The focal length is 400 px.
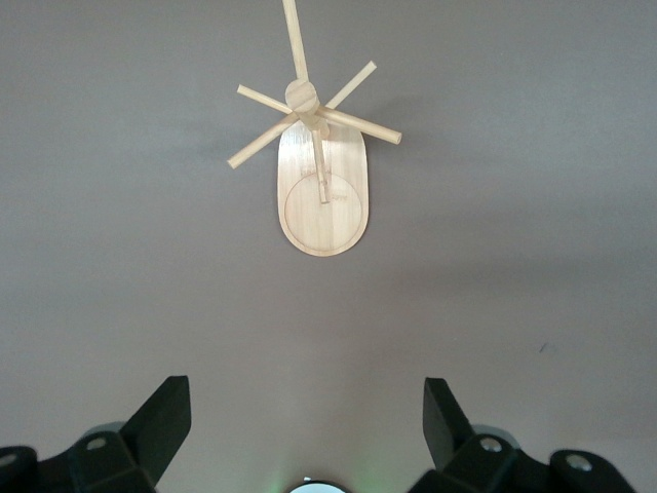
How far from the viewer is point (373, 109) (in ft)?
1.929

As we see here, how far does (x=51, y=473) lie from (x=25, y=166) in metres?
0.688

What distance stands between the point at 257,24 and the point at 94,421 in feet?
2.367

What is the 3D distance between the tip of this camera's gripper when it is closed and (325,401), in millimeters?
557

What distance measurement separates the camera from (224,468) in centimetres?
72.0

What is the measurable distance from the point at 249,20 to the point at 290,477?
29.91 inches

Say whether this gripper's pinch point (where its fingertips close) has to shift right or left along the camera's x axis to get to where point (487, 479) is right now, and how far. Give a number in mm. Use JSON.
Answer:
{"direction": "right", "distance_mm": 46}

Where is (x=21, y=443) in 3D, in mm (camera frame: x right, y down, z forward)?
(-565, 350, 720)

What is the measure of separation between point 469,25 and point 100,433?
2.101ft

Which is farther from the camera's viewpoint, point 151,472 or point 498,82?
point 498,82

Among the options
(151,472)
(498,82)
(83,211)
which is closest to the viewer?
(151,472)

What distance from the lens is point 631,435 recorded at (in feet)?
2.226

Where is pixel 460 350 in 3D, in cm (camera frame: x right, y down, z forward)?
(21.3, 16.6, 65.8)

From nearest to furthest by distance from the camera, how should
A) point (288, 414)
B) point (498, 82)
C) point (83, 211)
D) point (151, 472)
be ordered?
point (151, 472), point (498, 82), point (83, 211), point (288, 414)

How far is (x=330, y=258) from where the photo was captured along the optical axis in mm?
634

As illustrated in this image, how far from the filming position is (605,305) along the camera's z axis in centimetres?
63.5

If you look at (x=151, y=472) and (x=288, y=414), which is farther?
(x=288, y=414)

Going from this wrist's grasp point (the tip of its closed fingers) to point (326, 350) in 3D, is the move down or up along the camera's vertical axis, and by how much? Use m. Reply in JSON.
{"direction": "down", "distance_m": 0.105}

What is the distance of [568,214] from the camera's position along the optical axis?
0.609 meters

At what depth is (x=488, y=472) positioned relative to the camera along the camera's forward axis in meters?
0.094

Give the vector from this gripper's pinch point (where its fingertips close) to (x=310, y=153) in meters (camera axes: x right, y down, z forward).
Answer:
(-0.021, -0.207, 0.427)

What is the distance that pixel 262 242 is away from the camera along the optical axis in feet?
2.075

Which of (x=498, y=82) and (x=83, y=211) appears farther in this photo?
(x=83, y=211)

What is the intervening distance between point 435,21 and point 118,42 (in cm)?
46.2

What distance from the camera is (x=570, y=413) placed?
2.213 feet

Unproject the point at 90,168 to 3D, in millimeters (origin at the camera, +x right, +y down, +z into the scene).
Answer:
(-376, -128, 617)

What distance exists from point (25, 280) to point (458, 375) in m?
0.741
